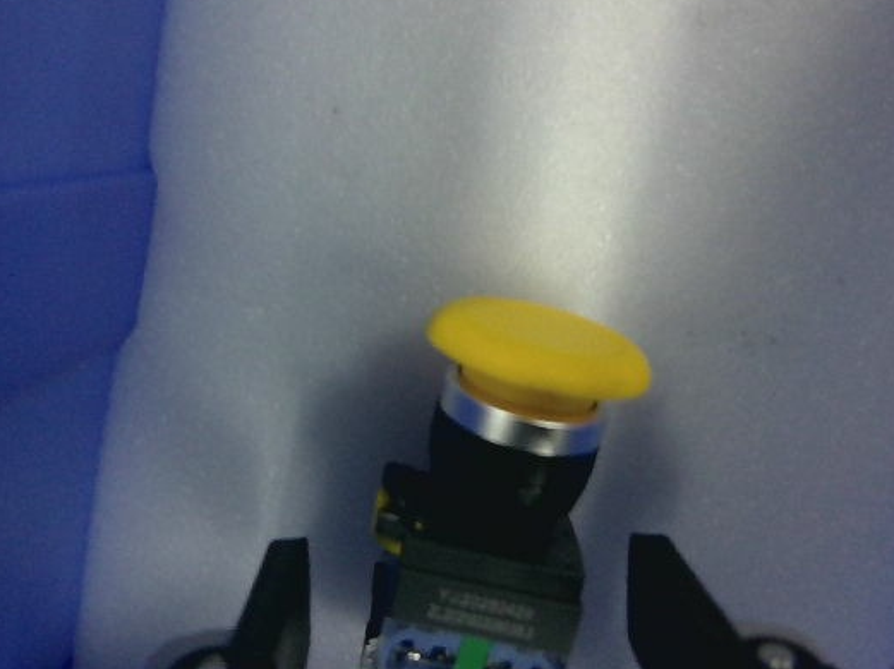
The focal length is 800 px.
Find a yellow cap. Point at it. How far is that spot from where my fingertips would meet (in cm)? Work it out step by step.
Where the fingertips would meet: at (467, 579), depth ≈ 16.0 cm
Yellow cap: at (532, 359), depth ≈ 13.2 cm
Forward = object depth - fingertip depth = 13.2 - 16.0 = -2.8 cm
Right of the fingertips ≈ 0.9 cm
Down from the fingertips ≈ -4.7 cm
Total distance = √(forward² + right² + down²) = √((-2.8)² + 0.9² + (-4.7)²) = 5.5 cm
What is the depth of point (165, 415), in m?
0.165
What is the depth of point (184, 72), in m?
0.151
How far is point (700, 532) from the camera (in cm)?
16.6
